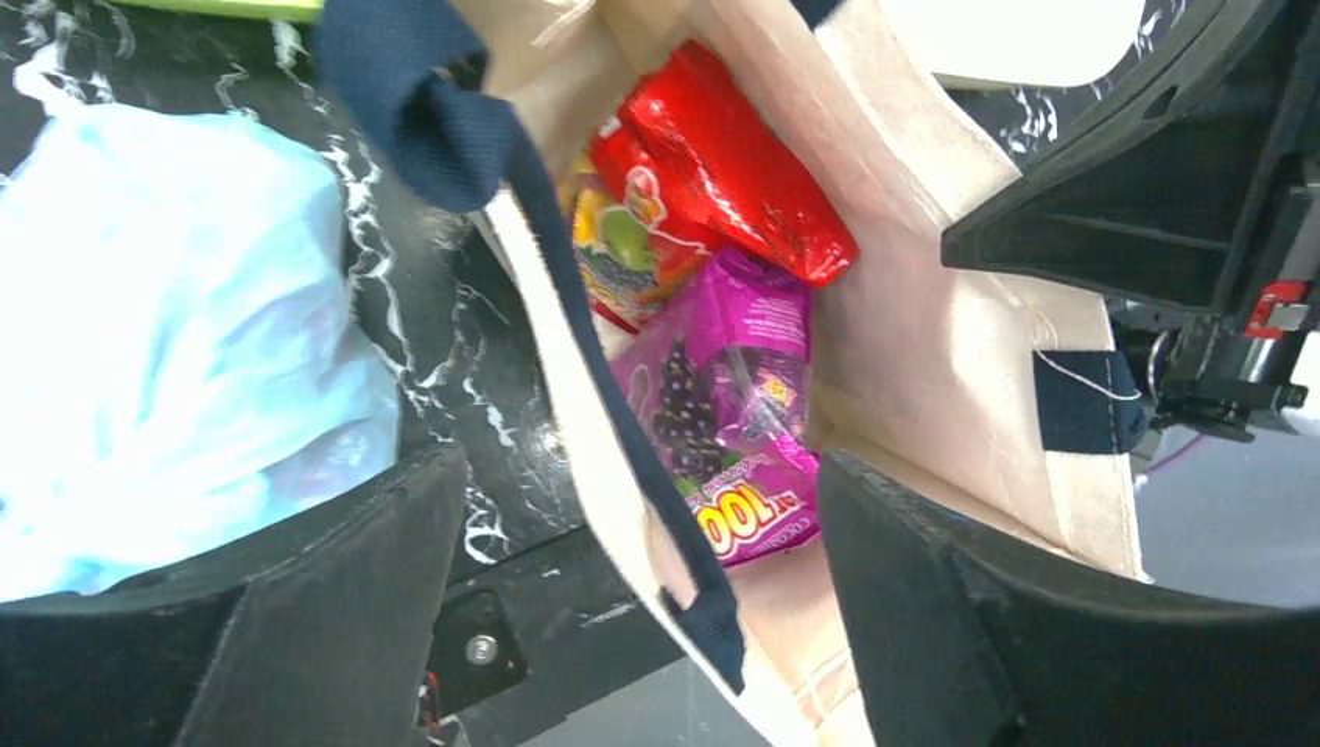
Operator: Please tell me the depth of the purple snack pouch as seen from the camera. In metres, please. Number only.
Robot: 0.34
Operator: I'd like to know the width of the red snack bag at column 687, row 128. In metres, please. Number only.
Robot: 0.07
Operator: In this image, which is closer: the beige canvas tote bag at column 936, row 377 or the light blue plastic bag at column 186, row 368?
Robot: light blue plastic bag
